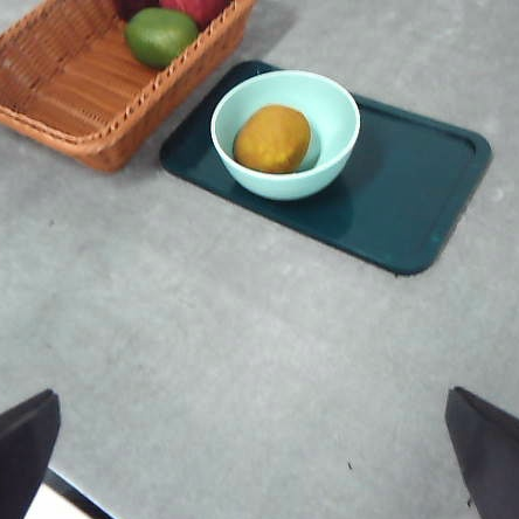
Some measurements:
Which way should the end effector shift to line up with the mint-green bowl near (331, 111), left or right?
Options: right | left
right

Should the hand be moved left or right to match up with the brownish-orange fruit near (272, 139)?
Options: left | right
right

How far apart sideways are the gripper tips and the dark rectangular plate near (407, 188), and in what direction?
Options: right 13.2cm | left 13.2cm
right 13.2cm

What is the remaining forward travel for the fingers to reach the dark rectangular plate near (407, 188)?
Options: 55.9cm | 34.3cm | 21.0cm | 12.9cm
34.3cm

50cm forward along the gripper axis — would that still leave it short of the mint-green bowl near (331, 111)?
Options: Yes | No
No

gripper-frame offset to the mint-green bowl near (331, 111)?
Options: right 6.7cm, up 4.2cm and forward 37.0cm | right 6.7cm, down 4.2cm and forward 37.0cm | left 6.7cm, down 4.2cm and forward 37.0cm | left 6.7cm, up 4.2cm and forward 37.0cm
right 6.7cm, up 4.2cm and forward 37.0cm

